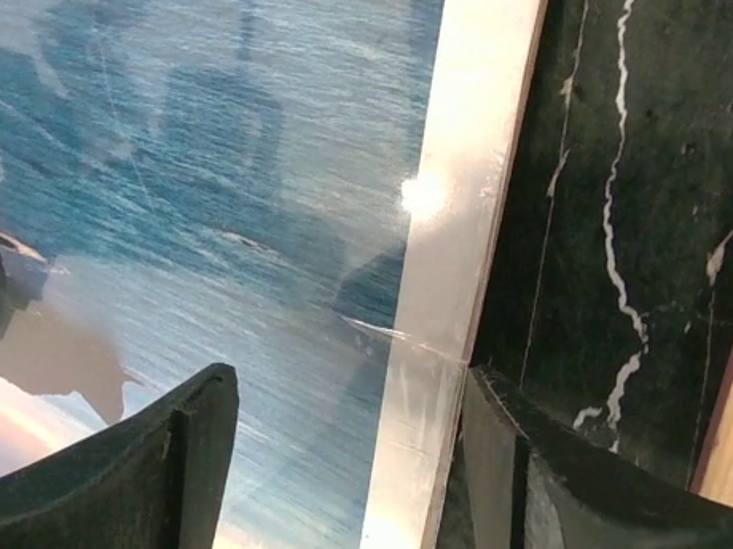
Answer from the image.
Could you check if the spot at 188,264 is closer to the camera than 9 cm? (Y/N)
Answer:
N.
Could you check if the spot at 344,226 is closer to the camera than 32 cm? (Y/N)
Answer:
Y.
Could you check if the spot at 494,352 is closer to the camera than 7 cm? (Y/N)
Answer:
N.
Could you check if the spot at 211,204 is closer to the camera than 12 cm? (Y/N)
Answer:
N.
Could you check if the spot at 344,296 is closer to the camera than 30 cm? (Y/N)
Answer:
Y.
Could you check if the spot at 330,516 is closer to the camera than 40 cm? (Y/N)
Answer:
Y.
